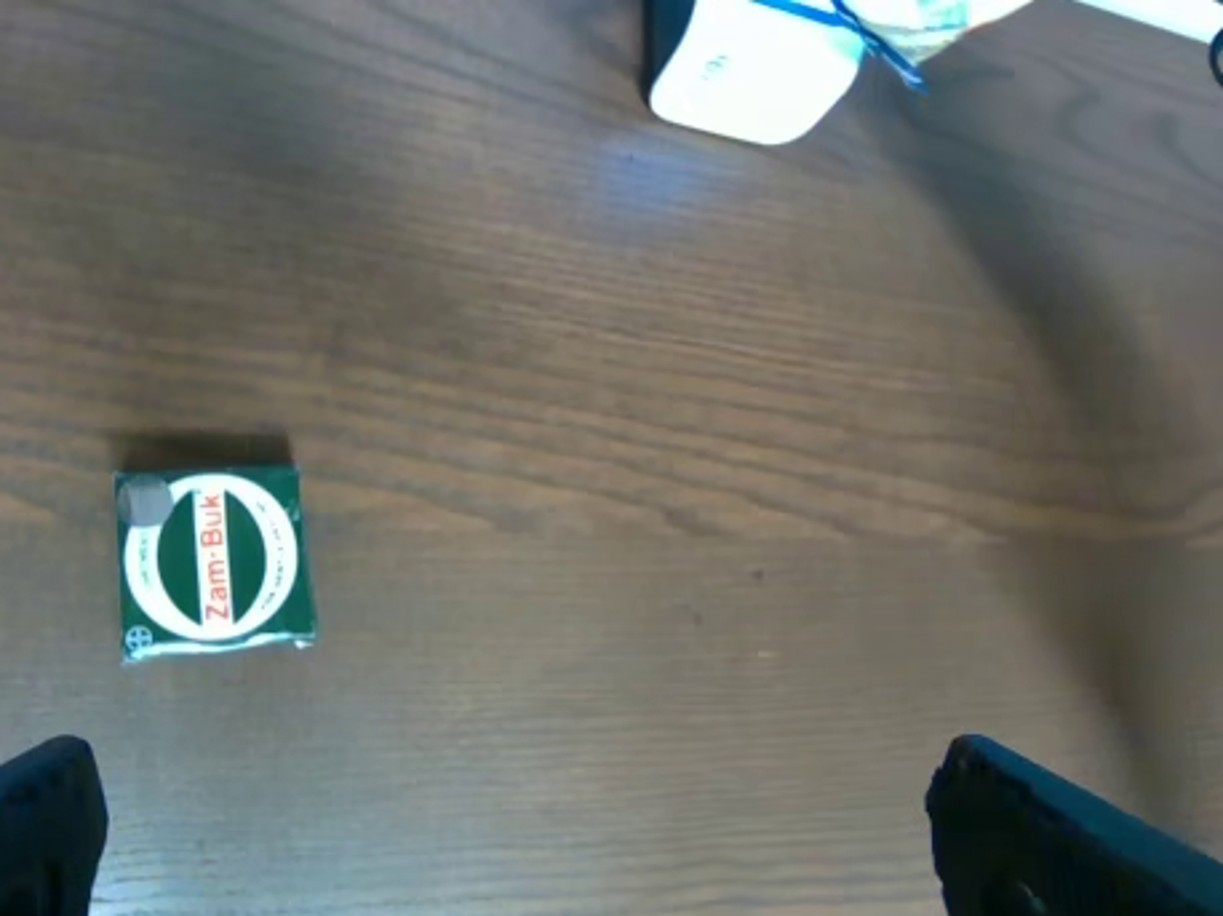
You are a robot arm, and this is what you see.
<question>The small green box: how wide in cm? Answer in a sentence.</question>
<answer>A gripper closing on the small green box needs an opening of about 6.0 centimetres.</answer>
